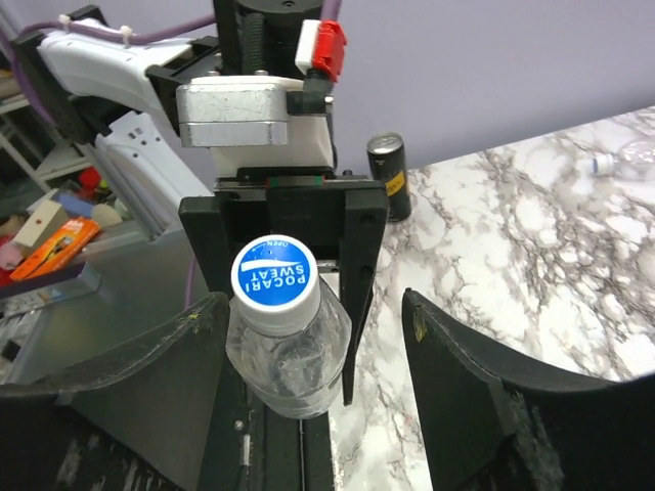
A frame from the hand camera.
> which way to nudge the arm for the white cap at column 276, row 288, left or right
left
